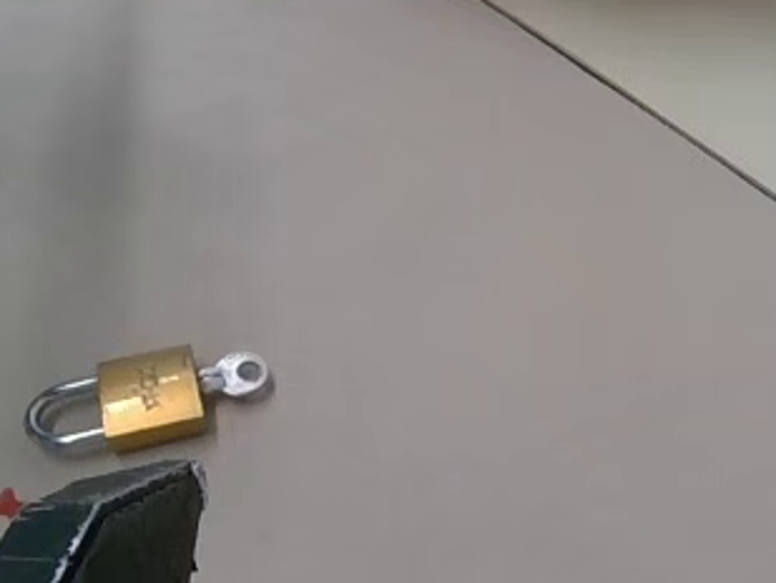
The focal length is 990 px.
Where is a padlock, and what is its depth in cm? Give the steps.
Location: (154, 395)
Endpoints: (25, 424), (269, 375)
Apparent span = sqrt((269 - 25)**2 + (424 - 375)**2) = 249 px
Real span ~ 5.9 cm
Distance = focal length * real span / apparent span = 990 * 5.9 / 249 = 23.5 cm
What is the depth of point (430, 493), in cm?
22.9
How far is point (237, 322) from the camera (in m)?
0.26
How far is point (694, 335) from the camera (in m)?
0.26
